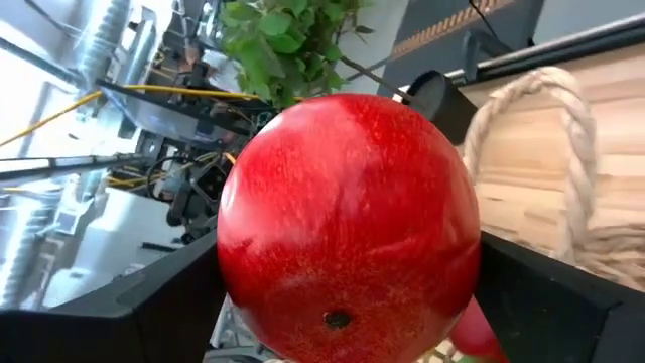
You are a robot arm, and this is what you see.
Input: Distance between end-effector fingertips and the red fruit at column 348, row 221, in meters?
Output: Roughly 0.039 m
